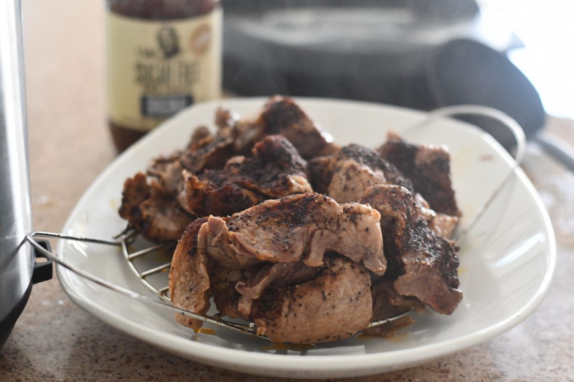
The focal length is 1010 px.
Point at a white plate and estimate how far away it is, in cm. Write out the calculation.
Pixel: (484, 253)
Endpoints: (57, 270), (553, 243)
Size in pixels = sqrt((553 - 57)**2 + (270 - 243)**2) = 497 px
Physical size ~ 26.4 cm
Distance = focal length * physical size / size in pixels = 1010 * 26.4 / 497 = 53.6 cm
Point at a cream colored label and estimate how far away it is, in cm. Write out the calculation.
Pixel: (160, 67)
Endpoints: (108, 98), (220, 31)
Size in pixels = sqrt((220 - 108)**2 + (98 - 31)**2) = 131 px
Physical size ~ 9.3 cm
Distance = focal length * physical size / size in pixels = 1010 * 9.3 / 131 = 71.7 cm
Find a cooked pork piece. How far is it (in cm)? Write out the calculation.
Pixel: (295, 232)
Endpoints: (201, 236), (380, 230)
Size in pixels = sqrt((380 - 201)**2 + (236 - 230)**2) = 179 px
Physical size ~ 8.5 cm
Distance = focal length * physical size / size in pixels = 1010 * 8.5 / 179 = 48.0 cm
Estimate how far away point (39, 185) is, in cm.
70.3
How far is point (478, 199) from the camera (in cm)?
62.5
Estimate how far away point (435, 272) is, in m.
0.49
